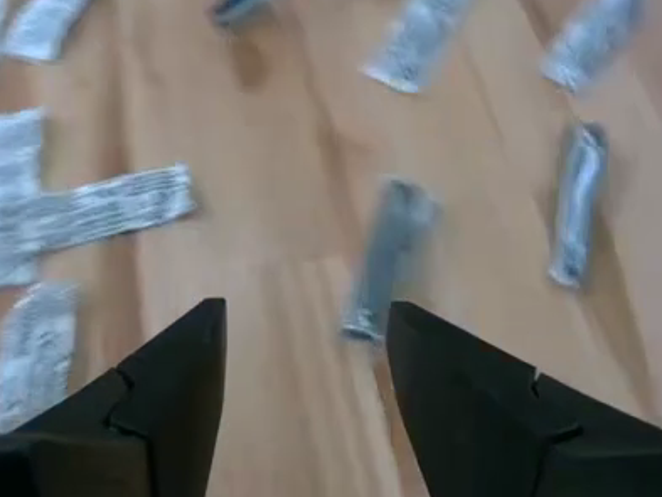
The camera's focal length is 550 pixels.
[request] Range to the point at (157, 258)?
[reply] Approx. 227 millimeters
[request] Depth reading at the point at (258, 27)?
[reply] Approx. 285 millimeters
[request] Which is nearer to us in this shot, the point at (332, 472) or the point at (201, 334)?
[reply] The point at (201, 334)
